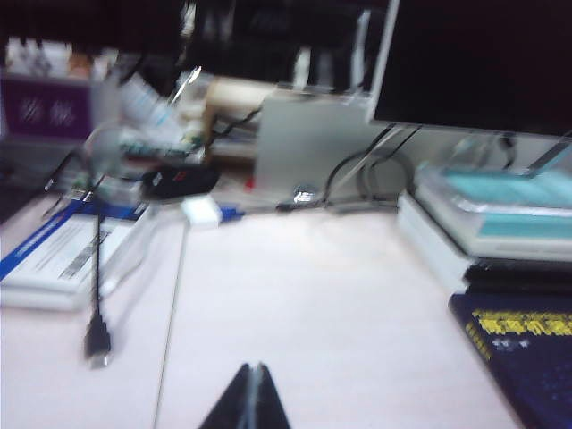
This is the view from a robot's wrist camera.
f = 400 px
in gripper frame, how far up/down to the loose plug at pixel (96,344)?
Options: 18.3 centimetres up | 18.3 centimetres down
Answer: 18.3 centimetres down
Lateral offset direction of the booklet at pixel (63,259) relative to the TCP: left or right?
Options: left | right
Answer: left
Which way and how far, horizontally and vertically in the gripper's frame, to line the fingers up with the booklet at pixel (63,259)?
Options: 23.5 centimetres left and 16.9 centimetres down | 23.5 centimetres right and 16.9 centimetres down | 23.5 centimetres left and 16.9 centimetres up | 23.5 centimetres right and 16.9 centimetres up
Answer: 23.5 centimetres left and 16.9 centimetres down
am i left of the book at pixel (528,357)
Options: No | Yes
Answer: Yes
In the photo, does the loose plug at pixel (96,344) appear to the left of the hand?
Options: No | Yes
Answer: Yes
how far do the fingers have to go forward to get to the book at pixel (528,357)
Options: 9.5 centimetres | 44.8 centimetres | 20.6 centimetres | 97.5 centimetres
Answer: 20.6 centimetres
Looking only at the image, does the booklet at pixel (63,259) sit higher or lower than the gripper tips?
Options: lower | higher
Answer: higher
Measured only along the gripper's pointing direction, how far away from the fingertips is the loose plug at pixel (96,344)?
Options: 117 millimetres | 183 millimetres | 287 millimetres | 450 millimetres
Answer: 183 millimetres
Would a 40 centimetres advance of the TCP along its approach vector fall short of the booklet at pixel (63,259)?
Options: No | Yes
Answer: No
